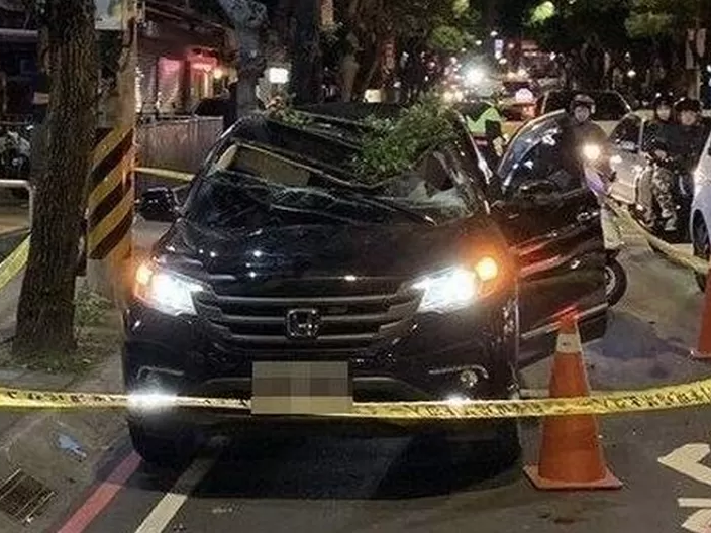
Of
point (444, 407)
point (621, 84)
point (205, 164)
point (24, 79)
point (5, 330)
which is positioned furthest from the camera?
point (621, 84)

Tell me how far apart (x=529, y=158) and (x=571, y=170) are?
0.47 m

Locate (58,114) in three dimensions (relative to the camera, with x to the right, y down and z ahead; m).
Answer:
(-1.90, -0.97, 9.35)

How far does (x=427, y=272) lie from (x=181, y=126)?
1519cm

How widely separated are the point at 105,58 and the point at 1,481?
5.30m

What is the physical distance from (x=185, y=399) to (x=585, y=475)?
1953mm

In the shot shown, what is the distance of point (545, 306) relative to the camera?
8907 millimetres

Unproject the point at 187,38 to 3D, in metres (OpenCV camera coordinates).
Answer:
(-4.08, -5.53, 35.50)

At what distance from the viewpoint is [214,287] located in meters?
6.69

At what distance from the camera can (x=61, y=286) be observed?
30.8ft

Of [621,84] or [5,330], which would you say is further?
[621,84]

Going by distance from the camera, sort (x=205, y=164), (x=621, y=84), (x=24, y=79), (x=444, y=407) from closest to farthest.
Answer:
(x=444, y=407) < (x=205, y=164) < (x=24, y=79) < (x=621, y=84)

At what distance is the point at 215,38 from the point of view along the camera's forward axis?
38.9 m

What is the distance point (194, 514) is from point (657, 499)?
2.17m

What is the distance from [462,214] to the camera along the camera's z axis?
750 centimetres

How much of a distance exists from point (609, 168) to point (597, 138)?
3683mm

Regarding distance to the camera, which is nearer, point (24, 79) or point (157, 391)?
point (157, 391)

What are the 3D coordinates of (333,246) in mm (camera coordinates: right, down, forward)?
(-101, -92, 6835)

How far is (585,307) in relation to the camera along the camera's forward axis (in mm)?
9190

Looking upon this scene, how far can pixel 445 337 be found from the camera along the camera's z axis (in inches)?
259

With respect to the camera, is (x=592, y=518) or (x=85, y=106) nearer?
(x=592, y=518)

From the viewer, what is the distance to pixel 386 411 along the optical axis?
6.47 metres

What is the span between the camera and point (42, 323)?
9.31 meters
